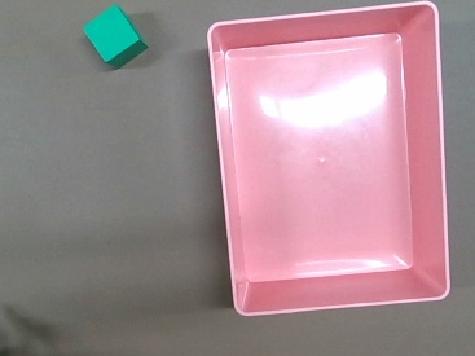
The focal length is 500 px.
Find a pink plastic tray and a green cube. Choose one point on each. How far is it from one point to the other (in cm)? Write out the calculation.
Pink plastic tray: pixel (328, 99), depth ≈ 62.5 cm
Green cube: pixel (113, 34), depth ≈ 57.9 cm
Gap in the image plane ≈ 26.5 cm
Depth gap = 62.5 - 57.9 = 4.6 cm
Total distance = sqrt(gap in the image plane^2 + depth gap^2) = sqrt(26.5^2 + 4.6^2) = 26.9 cm
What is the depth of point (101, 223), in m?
0.660
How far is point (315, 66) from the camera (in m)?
0.620
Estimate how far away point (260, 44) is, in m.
0.612
